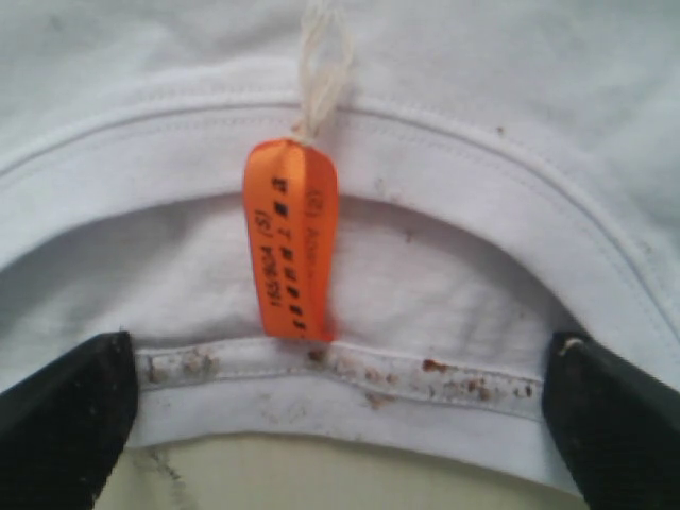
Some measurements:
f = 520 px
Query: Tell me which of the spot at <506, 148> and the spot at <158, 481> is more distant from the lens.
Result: the spot at <158, 481>
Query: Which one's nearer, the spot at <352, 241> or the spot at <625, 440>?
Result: the spot at <625, 440>
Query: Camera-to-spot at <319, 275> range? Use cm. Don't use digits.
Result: ten centimetres
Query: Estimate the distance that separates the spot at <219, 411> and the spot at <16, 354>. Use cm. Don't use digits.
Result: five centimetres
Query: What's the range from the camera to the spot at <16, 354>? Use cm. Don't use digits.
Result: twelve centimetres
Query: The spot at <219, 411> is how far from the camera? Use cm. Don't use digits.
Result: thirteen centimetres
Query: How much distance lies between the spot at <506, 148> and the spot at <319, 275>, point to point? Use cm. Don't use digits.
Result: five centimetres
